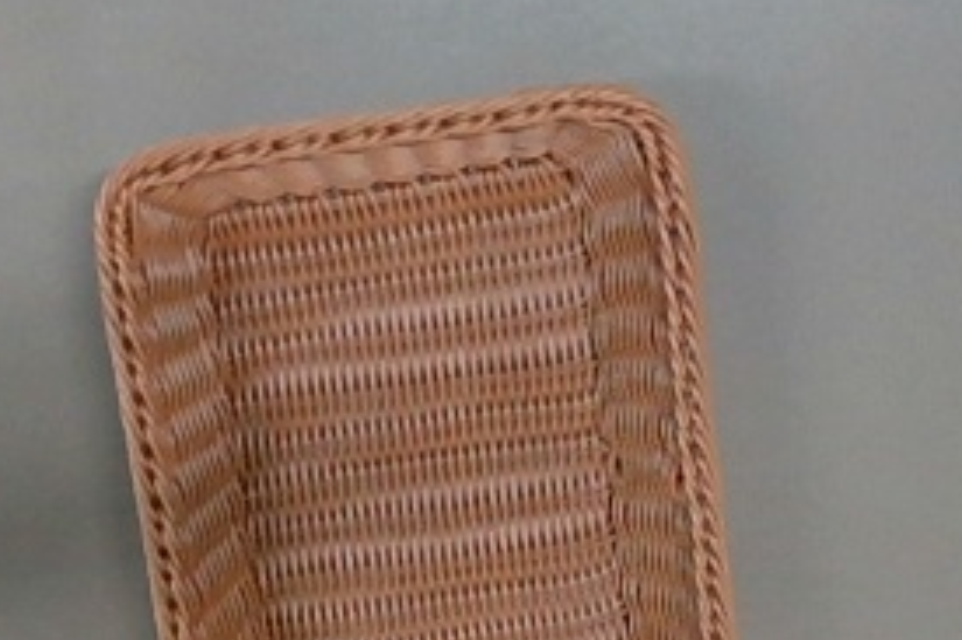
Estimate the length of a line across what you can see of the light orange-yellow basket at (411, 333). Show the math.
Real size: about 24.1 cm
Edge pixels: (148, 537), (713, 458)
Size in pixels = sqrt((713 - 148)^2 + (537 - 458)^2) = 570 px
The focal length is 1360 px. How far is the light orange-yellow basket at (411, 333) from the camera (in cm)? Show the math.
Depth = focal length * real size / size in pixels = 1360 * 24.1 / 570 = 57.5 cm
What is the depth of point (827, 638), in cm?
64.0
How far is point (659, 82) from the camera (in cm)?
60.7
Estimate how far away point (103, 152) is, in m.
0.608
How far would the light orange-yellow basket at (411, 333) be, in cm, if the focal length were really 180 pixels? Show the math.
Depth = focal length * real size / size in pixels = 180 * 24.1 / 570 = 7.6 cm
